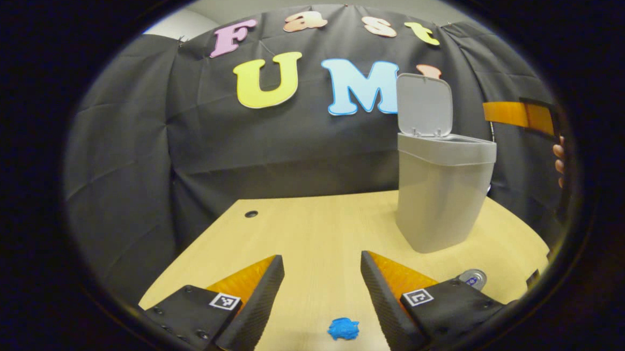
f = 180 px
> What distance separates the table at column 318, row 228 from the camera? Round it.
0.53 m.
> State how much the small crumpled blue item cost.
Can't tell from the photo.
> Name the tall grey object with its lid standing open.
A trash bin.
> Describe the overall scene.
A light wooden table stands in front of a black curtain decorated with colorful letters. A grey bin with an open lid sits on the right side of the table, and a small crumpled blue item lies near the front between two gripper fingers. Part of another person's hand and an orange-and-black object are visible at the right edge.
